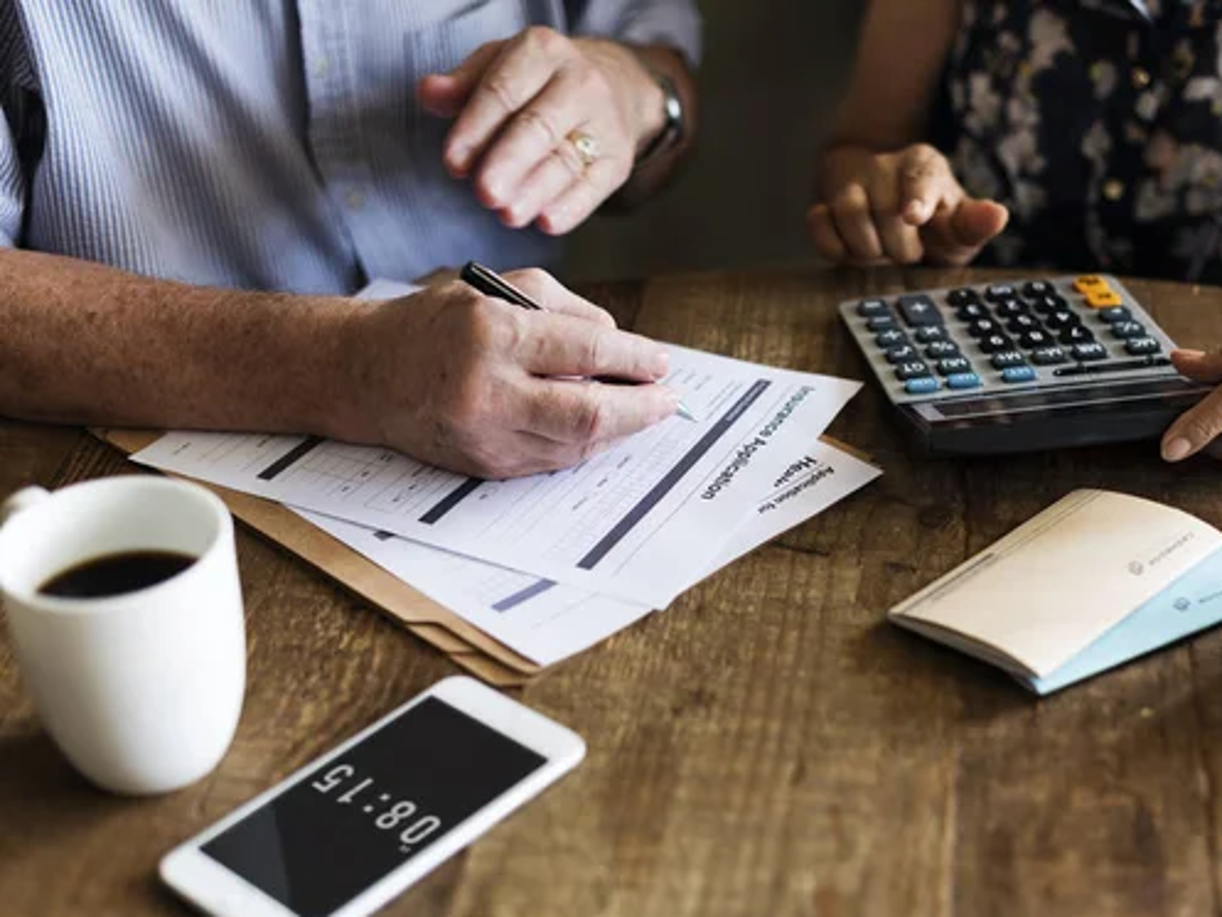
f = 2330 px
**what is the distance from camera to the white paper document at (571, 510) minus the distance to the smartphone at (367, 819)
(in cm) Number only.**
14.9

**Of the calculator at (1024, 365) and the booklet at (1092, 588), which is a longer way from the camera?**
calculator

**Give the depth of the spot at (620, 760) relative to the camera. (in cm) Number only.**
81.5

**Distance of the booklet at (1092, 588) relative to the black pen at (522, 301) (cm)? Number only.**
27.0

